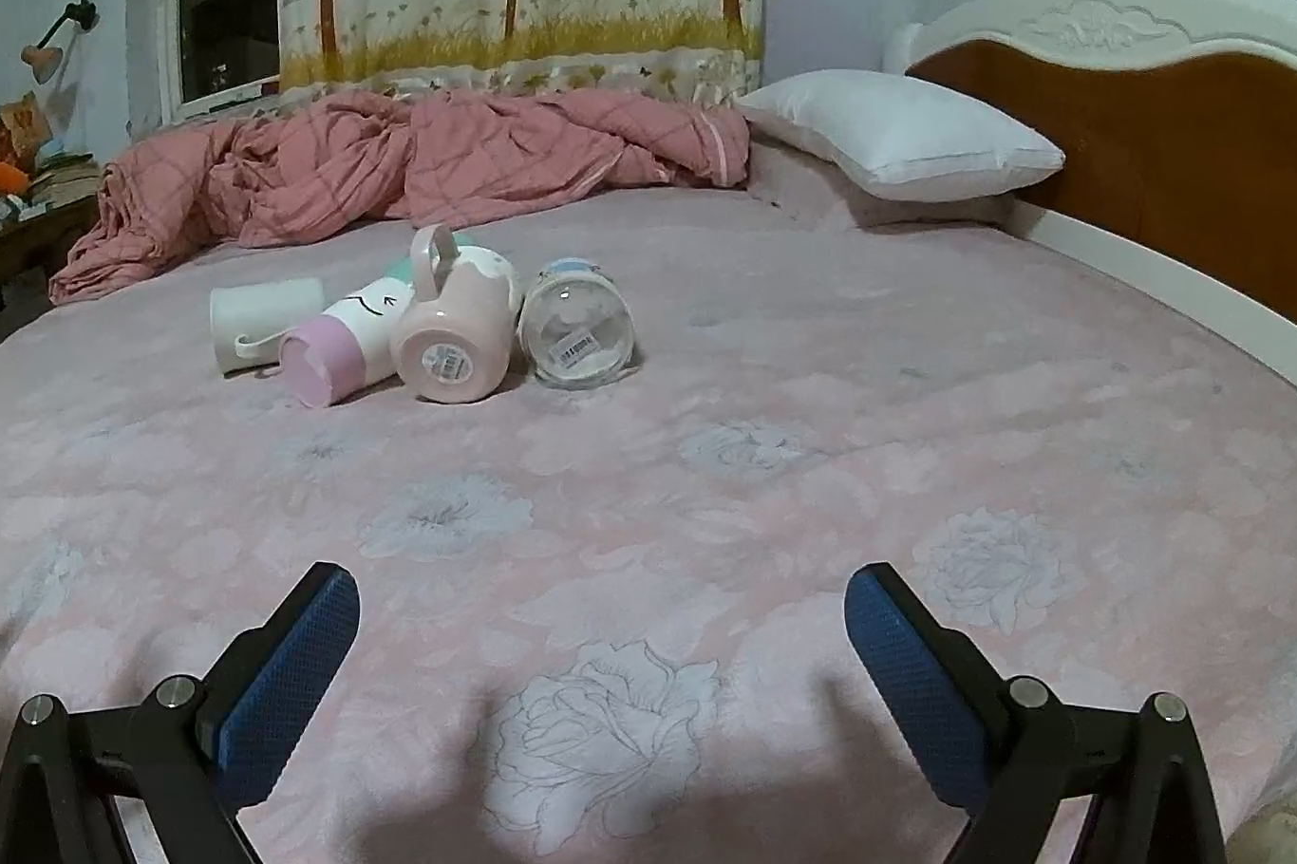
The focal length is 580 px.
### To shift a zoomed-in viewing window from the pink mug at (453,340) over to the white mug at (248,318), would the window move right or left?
left

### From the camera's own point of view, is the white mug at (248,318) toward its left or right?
left

